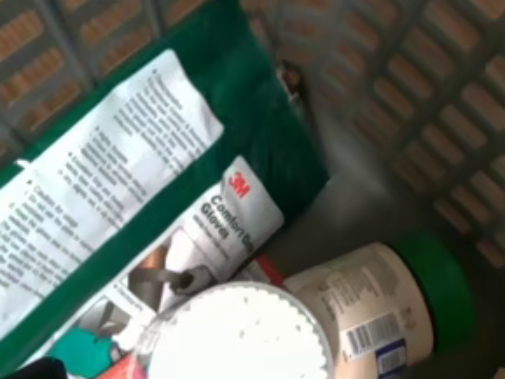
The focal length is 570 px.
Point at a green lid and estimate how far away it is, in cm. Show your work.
Position in the image: (428, 259)
Opposite edges: (416, 235), (461, 343)
Apparent size = √((461 - 416)² + (343 - 235)²) = 117 px
Real size ≈ 6.0 cm
Distance = focal length × real size / apparent size = 570 × 6.0 / 117 = 29.2 cm
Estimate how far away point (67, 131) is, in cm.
23.1
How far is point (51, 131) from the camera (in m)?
0.228
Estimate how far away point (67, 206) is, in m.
0.236
